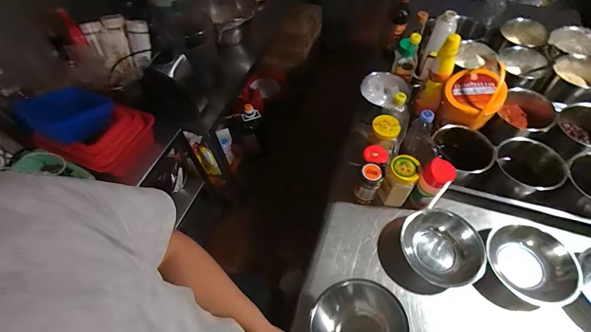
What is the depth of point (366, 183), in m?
0.759
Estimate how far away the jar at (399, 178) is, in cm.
77.4
